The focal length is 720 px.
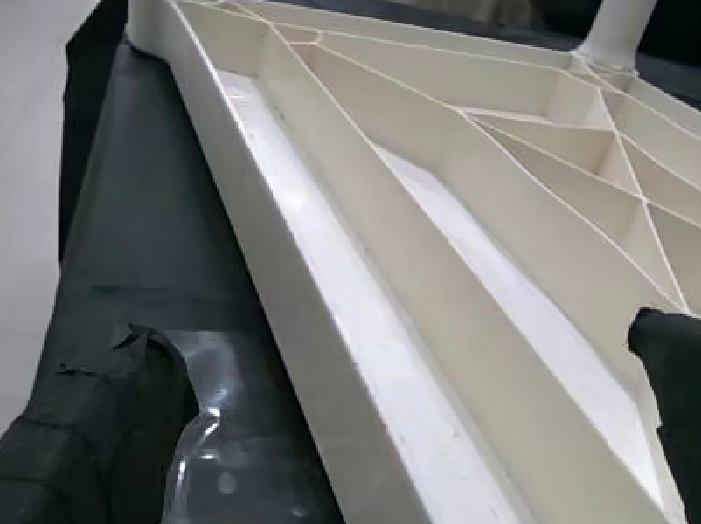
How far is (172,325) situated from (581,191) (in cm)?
16.8

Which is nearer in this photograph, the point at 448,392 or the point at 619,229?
the point at 448,392

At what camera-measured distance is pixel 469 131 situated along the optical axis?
31.2 cm

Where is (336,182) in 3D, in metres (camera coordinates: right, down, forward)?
(-0.005, -0.028, 0.260)

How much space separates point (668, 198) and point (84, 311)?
0.25 metres

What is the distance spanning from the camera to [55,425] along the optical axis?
0.07 m

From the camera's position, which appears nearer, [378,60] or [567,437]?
[567,437]

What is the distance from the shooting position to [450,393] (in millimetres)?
178

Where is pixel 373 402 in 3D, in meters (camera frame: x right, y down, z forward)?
(0.005, 0.028, 0.142)

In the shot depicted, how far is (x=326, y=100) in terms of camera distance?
288mm

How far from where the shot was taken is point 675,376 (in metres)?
0.09

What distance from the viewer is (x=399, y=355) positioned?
18.7 centimetres

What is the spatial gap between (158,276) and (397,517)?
12.5 centimetres

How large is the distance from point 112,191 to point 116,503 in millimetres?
203

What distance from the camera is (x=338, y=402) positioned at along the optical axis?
6.22 inches

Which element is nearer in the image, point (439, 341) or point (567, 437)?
point (567, 437)

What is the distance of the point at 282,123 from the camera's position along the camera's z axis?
31.0 centimetres

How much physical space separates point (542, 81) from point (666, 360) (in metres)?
0.40

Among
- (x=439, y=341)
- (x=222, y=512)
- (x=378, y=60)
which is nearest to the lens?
(x=222, y=512)

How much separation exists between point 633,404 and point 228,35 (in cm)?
26.4

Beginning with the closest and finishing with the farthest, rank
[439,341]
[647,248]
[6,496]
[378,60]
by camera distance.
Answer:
[6,496]
[439,341]
[647,248]
[378,60]

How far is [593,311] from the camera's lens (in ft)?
0.75

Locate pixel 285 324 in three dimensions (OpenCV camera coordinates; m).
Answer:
(-0.017, 0.017, 0.191)
